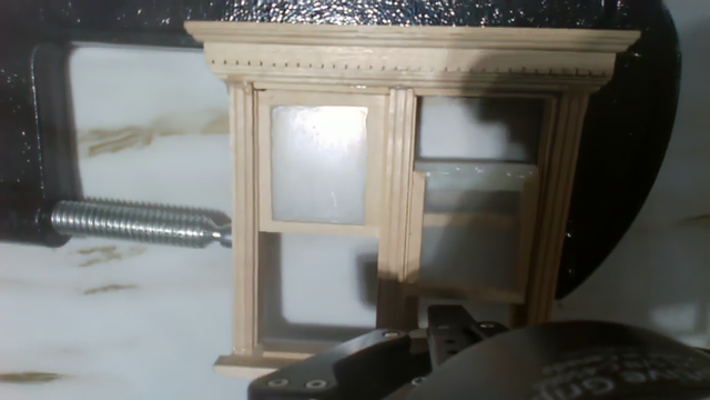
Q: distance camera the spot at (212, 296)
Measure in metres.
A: 0.253 metres
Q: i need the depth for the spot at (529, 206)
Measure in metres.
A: 0.201 metres
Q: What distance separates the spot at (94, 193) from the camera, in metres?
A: 0.244 metres
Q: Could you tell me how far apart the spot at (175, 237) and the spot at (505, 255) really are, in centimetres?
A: 14.5 centimetres
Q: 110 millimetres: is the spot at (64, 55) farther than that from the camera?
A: yes
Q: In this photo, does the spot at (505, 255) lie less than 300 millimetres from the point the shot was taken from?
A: yes
